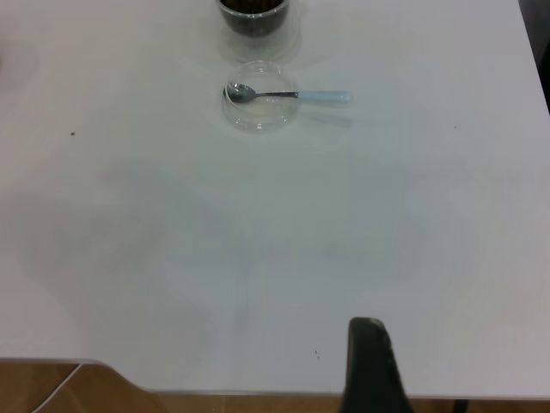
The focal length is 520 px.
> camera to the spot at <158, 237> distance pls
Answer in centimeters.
I'd estimate 51.1 cm.
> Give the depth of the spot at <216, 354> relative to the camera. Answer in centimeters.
I'd estimate 45.7 cm.
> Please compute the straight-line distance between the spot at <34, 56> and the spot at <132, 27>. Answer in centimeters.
About 12.0 cm.
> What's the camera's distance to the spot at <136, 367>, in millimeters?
Depth: 455 mm.
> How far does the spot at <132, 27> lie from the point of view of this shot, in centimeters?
That's 64.3 cm.
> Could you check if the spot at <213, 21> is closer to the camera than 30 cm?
no
